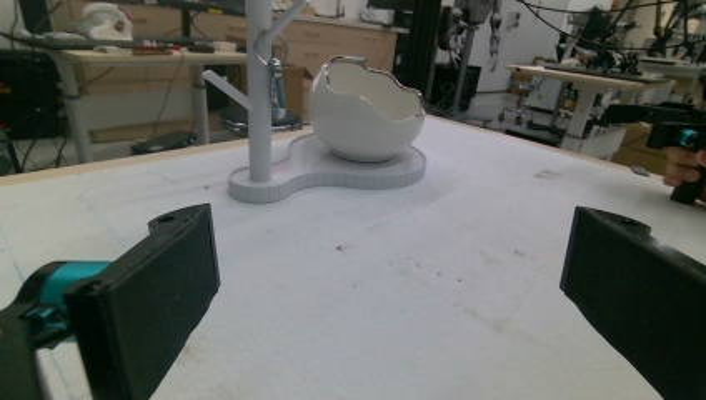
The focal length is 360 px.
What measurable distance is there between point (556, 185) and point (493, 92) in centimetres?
389.5

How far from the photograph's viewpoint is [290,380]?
165 mm

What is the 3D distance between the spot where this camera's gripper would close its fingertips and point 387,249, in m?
0.166

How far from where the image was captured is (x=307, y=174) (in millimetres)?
360

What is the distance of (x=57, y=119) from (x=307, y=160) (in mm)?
1951

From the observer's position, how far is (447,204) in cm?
36.3

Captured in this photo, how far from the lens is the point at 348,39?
2917 millimetres

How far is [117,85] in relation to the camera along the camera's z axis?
5.610 ft

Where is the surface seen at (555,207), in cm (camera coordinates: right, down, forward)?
(21.8, 0.8, 38.8)

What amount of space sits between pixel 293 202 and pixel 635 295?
0.282 meters

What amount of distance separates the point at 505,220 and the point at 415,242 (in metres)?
0.110

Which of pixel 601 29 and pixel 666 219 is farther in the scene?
pixel 601 29

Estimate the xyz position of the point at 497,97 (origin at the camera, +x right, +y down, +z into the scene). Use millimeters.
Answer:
(1586, -1132, 3973)

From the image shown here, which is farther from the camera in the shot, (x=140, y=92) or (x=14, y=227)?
(x=140, y=92)

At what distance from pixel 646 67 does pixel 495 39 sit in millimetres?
1914

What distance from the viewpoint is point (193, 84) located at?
1.824 m

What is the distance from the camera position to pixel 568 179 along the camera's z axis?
478mm

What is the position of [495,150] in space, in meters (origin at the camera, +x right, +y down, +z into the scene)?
(0.224, -0.078, 0.570)

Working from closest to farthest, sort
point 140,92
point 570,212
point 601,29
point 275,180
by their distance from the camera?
point 275,180, point 570,212, point 140,92, point 601,29

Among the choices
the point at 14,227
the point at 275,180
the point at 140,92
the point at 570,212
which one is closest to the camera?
the point at 14,227

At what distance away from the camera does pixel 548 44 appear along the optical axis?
3.900 metres

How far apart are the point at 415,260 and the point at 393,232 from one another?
40 millimetres

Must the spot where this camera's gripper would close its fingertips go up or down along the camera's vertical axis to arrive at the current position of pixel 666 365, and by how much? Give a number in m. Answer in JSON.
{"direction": "down", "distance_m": 0.022}

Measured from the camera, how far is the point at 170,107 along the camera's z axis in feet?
6.073

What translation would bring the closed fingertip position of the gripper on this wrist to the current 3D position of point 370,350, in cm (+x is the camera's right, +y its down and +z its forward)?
(-0.1, 7.0, 7.2)

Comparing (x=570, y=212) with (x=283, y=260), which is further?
(x=570, y=212)

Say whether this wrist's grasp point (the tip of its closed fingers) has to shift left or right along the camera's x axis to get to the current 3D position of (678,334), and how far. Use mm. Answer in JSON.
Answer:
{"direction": "right", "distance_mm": 46}
